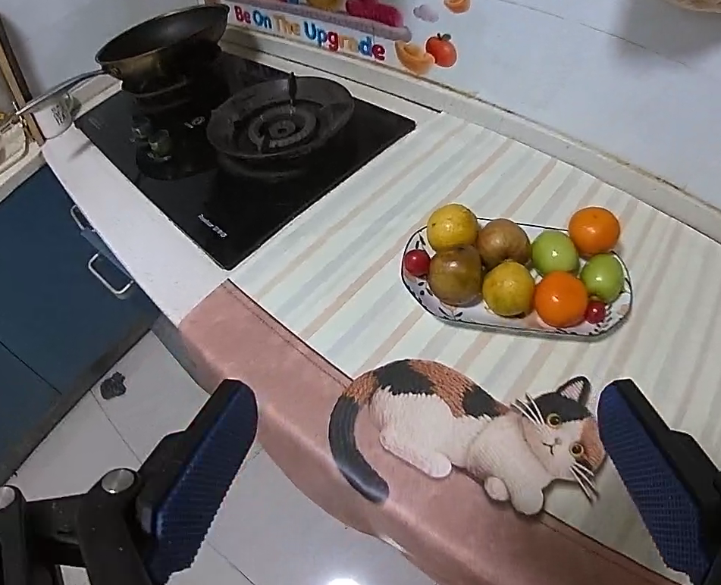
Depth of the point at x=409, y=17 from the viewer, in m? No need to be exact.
It's roughly 0.68 metres from the lens.
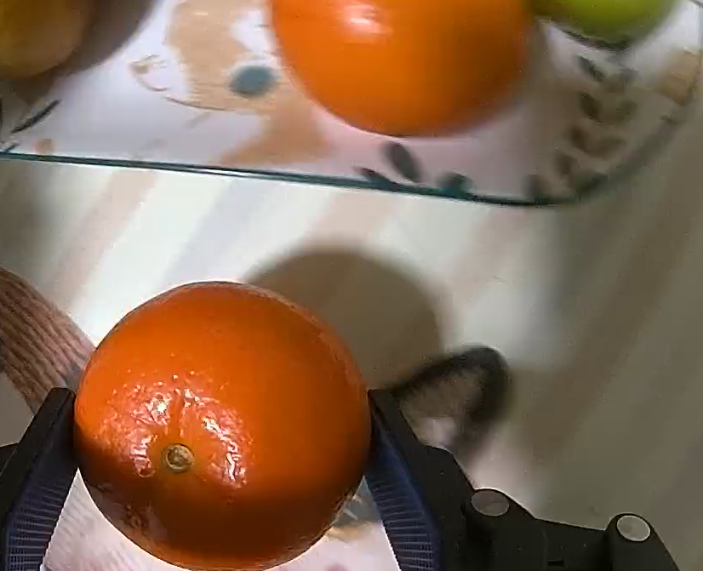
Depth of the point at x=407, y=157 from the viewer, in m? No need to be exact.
It's roughly 0.12 metres from the lens.
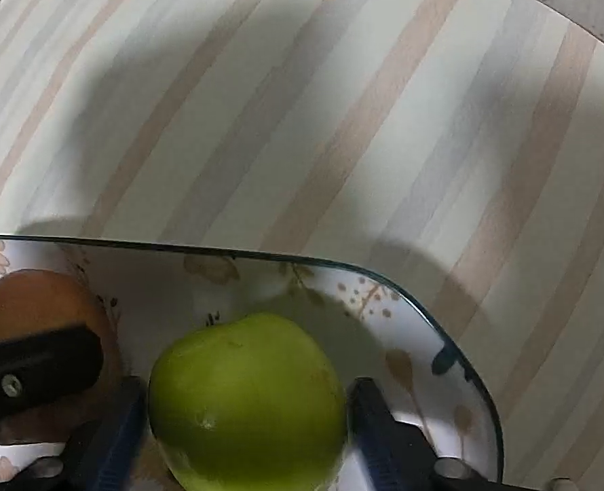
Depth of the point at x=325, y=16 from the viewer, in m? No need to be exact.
It's roughly 0.17 metres from the lens.
